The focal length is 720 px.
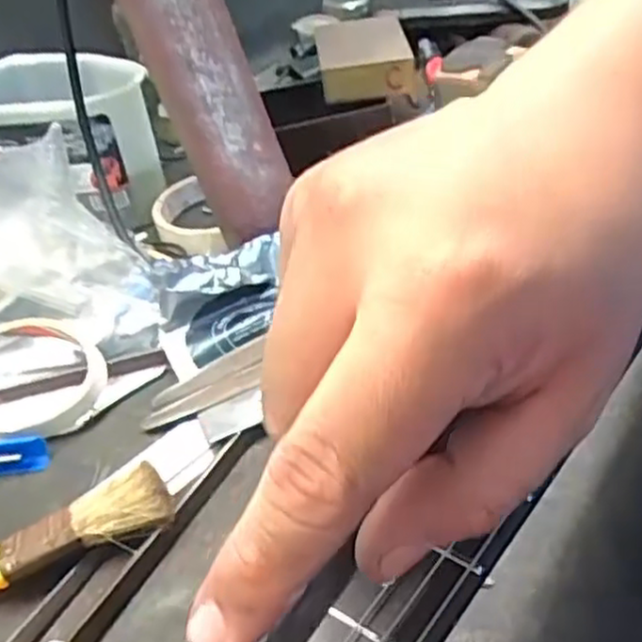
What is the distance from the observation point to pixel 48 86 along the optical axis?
515 mm

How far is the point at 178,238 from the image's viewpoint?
1.682 feet

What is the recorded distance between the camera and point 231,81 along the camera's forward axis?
0.446 m

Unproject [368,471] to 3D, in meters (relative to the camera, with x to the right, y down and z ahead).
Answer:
(0.009, 0.029, 0.139)

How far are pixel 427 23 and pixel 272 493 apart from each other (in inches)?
25.04

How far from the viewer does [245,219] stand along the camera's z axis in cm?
47.0

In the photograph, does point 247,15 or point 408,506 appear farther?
point 247,15

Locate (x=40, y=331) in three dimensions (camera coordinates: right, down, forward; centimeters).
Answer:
(-16.0, 0.8, 44.1)

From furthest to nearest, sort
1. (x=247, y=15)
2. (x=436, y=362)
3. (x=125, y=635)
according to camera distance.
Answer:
(x=247, y=15) > (x=125, y=635) > (x=436, y=362)

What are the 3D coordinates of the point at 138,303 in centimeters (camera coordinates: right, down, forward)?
(-10.7, -0.9, 45.2)

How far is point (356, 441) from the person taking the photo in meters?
0.138

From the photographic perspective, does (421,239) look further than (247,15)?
No

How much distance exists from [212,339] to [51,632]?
174 mm

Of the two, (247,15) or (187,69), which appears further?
(247,15)

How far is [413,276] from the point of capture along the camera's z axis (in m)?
0.140

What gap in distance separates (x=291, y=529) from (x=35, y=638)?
22.4 centimetres

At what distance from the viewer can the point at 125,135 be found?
51.6cm

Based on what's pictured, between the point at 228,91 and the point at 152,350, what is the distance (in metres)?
0.158

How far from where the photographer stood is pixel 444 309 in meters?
0.136

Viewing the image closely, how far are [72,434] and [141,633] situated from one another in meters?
0.130

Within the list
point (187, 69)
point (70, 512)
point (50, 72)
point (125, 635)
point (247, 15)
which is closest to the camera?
point (125, 635)

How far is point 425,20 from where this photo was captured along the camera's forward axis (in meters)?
0.688

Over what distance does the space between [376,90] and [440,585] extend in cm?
44.6
